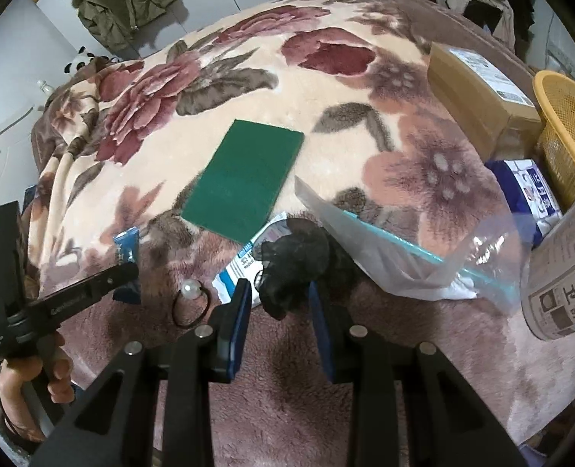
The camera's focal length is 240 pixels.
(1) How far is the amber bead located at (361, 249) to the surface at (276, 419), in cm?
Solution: not in the image
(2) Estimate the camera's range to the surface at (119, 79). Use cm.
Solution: 68.9
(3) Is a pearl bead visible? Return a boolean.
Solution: true
